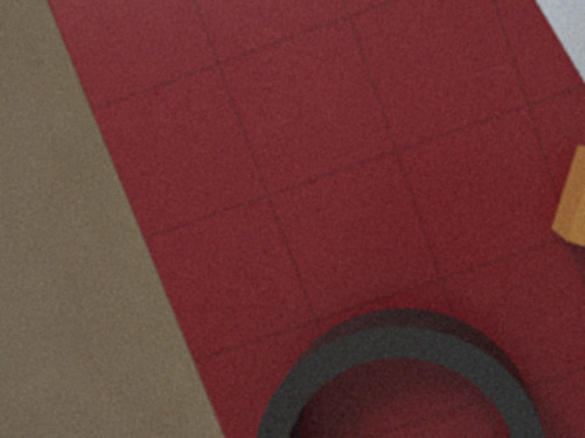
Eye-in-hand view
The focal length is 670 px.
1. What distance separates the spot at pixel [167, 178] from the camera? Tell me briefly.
Estimated at 247 millimeters.
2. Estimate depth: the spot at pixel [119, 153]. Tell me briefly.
About 249 millimeters.
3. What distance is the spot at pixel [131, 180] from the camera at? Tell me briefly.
Somewhere near 250 millimeters.
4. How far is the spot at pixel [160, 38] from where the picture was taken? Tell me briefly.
About 241 millimeters.
